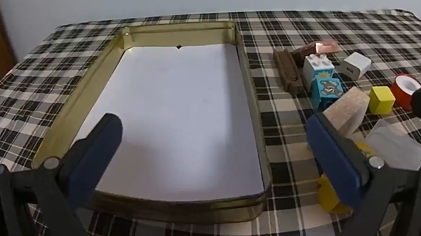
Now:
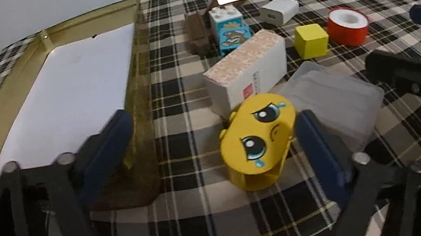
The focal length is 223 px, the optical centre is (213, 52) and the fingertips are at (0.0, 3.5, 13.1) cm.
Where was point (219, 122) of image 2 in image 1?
[312, 157]
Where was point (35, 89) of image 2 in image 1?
[111, 86]
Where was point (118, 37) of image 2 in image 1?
[207, 54]
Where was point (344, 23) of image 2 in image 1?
[405, 88]
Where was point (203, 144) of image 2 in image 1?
[300, 173]
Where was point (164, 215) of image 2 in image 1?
[266, 229]
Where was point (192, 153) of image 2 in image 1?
[291, 180]
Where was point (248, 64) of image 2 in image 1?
[348, 116]
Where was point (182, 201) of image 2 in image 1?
[282, 218]
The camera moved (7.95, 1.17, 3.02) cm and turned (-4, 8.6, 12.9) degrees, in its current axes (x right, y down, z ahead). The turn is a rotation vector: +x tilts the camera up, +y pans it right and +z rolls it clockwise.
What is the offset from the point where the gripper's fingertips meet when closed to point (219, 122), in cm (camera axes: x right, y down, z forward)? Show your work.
Same point in image 1: (312, 157)
Lens distortion: too large to triangulate
Estimated depth ≈ 17.1 cm
Right of the camera ≈ 0.5 cm
Down from the camera ≈ 5.6 cm
From the fingertips = (right, down, depth) − fingertips = (0.5, 5.6, 17.1) − (0.0, 3.5, 13.1) = (0.5, 2.1, 4.0) cm
Between the fingers? no
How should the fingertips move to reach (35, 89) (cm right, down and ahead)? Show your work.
Same point in image 1: (111, 86)
Lens distortion: too large to triangulate
Estimated depth ≈ 23.4 cm
Right of the camera ≈ -24.8 cm
Down from the camera ≈ 5.2 cm
From the fingertips = (right, down, depth) − fingertips = (-24.8, 5.2, 23.4) − (0.0, 3.5, 13.1) = (-24.8, 1.7, 10.3) cm
Between the fingers? no
